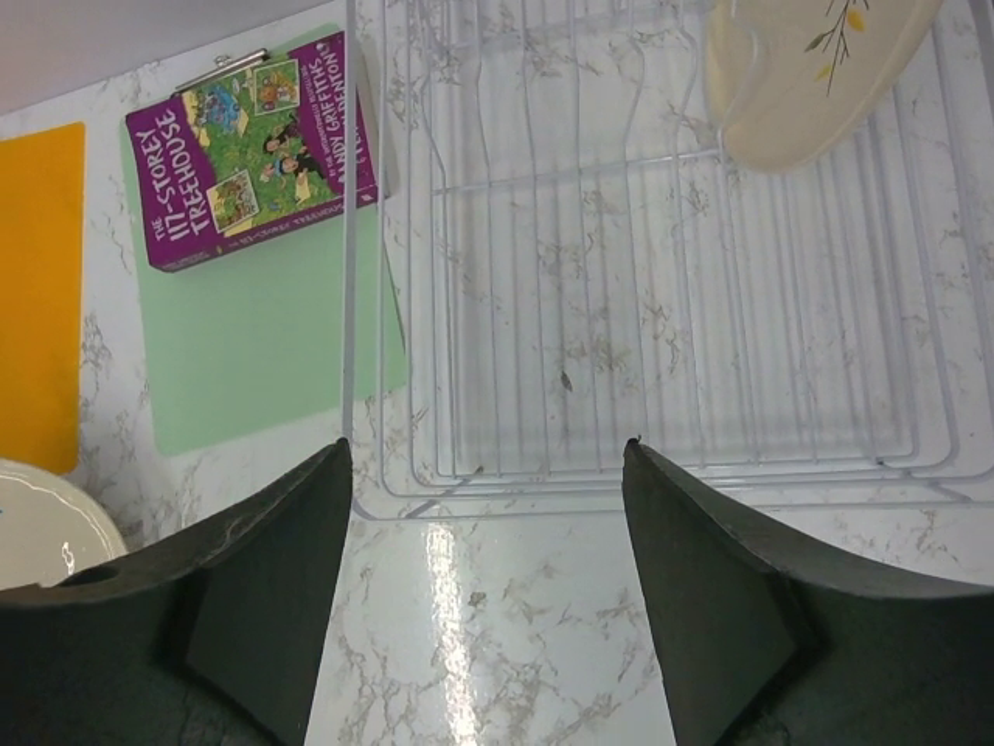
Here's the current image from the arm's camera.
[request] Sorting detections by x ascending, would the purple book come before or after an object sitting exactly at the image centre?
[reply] before
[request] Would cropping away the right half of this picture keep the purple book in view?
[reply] yes
